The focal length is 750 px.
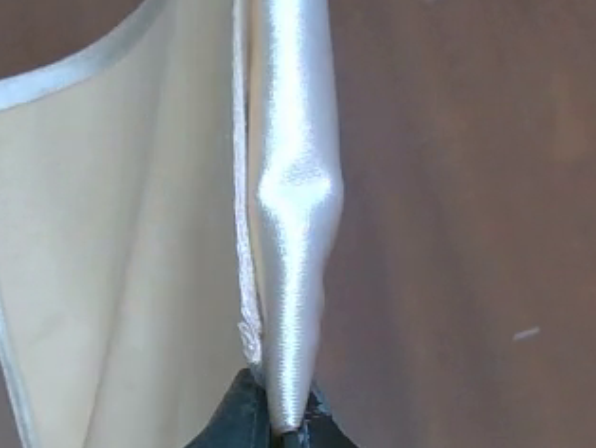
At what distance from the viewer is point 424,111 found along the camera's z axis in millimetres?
387

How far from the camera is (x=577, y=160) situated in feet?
1.289

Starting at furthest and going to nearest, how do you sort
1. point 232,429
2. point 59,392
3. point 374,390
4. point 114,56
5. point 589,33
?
point 589,33, point 114,56, point 374,390, point 59,392, point 232,429

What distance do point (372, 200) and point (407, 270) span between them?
3.8 cm

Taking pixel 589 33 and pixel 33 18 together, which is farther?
pixel 589 33

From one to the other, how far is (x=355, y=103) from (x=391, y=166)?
37 mm

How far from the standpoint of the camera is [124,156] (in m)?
0.348

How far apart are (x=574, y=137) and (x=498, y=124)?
0.042 metres

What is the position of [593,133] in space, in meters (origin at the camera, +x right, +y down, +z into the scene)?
(0.155, -0.047, 0.400)

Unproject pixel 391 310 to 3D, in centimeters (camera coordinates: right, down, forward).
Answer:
(4.4, 4.1, 35.1)

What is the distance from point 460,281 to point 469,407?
2.36 inches

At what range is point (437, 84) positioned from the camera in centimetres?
39.4

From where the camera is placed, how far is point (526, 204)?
1.248 feet

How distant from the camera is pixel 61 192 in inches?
13.47

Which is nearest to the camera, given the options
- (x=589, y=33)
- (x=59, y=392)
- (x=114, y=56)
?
(x=59, y=392)

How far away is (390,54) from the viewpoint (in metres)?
0.394

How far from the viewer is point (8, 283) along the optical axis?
0.325m

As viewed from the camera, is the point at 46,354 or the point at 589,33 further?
the point at 589,33

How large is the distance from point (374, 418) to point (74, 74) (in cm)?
21.4

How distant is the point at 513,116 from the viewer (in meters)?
0.395

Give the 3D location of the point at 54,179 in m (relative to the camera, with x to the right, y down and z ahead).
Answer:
(-0.112, -0.020, 0.343)

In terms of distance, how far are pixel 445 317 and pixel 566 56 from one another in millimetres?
164

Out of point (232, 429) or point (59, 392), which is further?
point (59, 392)
